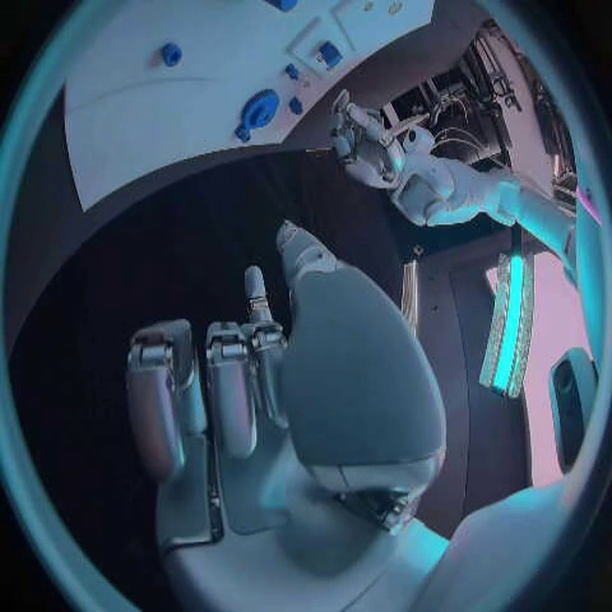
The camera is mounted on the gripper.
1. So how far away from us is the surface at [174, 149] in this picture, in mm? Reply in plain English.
The surface at [174, 149] appears at a camera distance of 146 millimetres.
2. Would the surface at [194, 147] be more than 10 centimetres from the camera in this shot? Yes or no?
yes
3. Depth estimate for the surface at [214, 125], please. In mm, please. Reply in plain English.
In camera coordinates, the surface at [214, 125] has a depth of 166 millimetres.
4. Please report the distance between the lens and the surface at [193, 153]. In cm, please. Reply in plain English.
The estimated depth of the surface at [193, 153] from the camera is 18.0 centimetres.
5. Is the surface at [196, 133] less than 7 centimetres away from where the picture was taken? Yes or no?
no
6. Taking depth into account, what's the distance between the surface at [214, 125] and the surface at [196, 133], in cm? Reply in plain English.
The actual distance between the surface at [214, 125] and the surface at [196, 133] is close to 2.7 centimetres.
